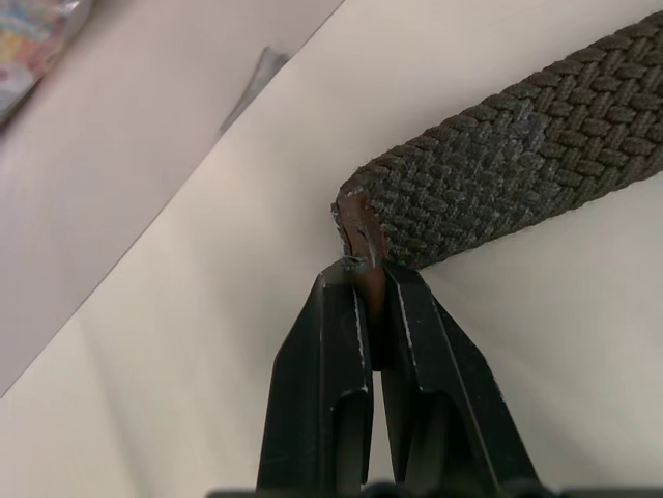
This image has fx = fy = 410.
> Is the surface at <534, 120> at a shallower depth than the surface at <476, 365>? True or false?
false
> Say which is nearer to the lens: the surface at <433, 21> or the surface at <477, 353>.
the surface at <477, 353>
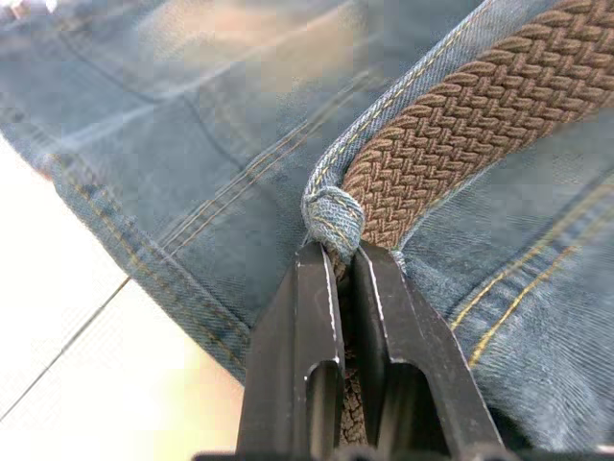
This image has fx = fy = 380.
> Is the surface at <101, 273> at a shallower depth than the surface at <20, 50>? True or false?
true
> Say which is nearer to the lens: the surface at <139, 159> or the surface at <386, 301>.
the surface at <386, 301>
